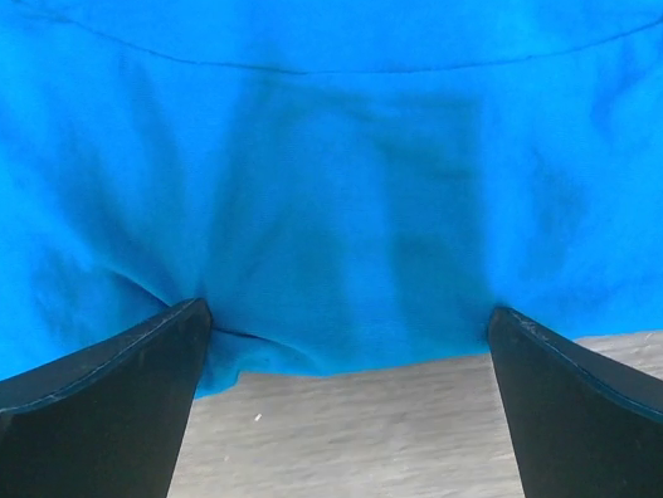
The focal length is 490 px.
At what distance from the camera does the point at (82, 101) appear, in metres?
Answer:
The point at (82, 101) sits about 0.135 m away.
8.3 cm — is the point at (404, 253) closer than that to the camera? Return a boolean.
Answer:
false
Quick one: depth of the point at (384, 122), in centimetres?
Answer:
13.3 cm.
